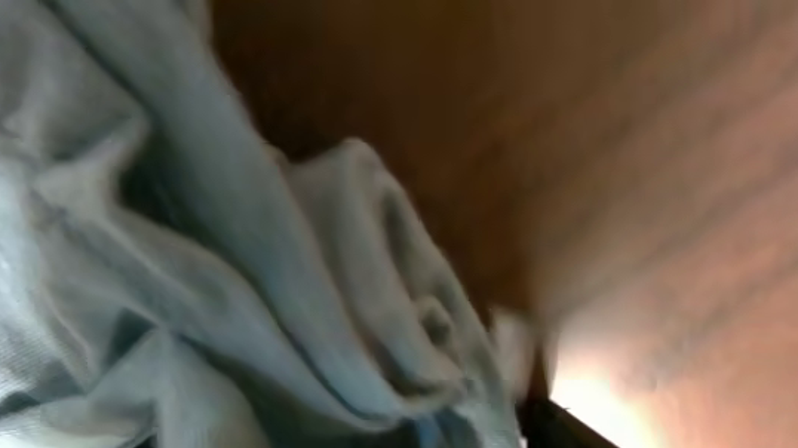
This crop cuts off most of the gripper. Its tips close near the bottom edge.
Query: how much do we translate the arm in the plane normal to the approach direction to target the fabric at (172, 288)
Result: 2.8 cm to the left, 3.9 cm up
